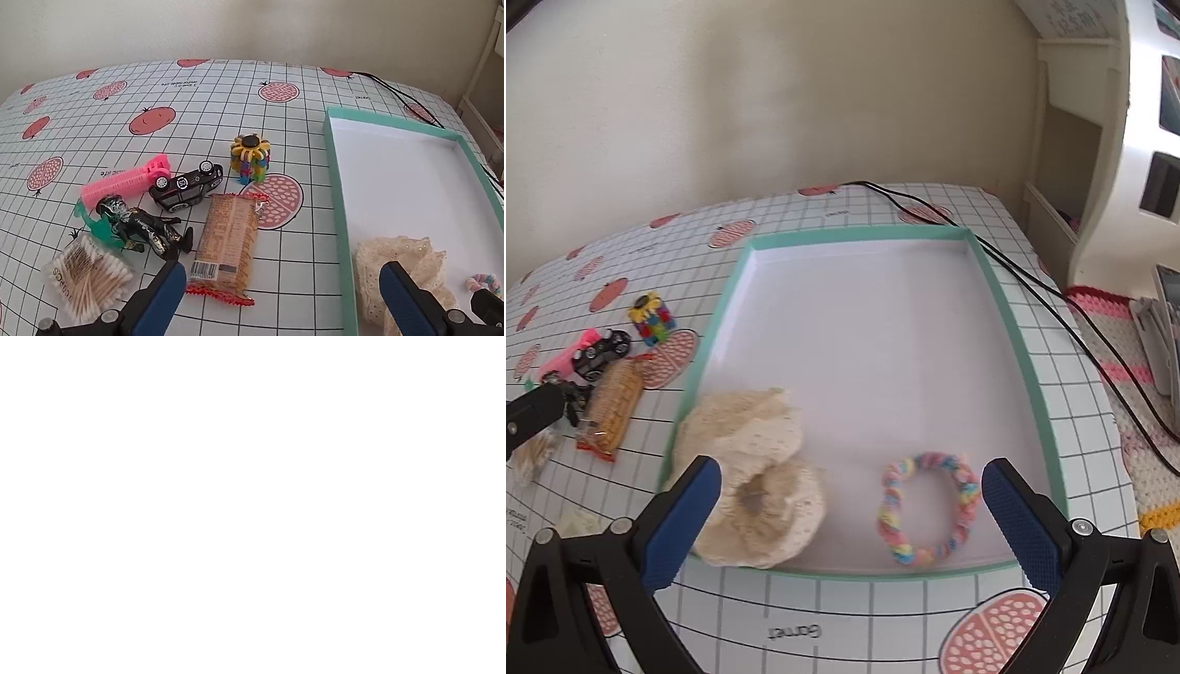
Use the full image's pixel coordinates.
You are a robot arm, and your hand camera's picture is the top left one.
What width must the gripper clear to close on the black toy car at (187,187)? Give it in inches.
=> 1.2 inches
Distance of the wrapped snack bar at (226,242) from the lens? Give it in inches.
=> 7.4 inches
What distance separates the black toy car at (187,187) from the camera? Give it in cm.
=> 21.7 centimeters
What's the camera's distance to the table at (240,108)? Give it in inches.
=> 13.6 inches
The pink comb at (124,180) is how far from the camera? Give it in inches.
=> 8.6 inches
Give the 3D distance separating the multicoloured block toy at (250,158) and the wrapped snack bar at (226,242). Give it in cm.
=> 8.3 centimeters
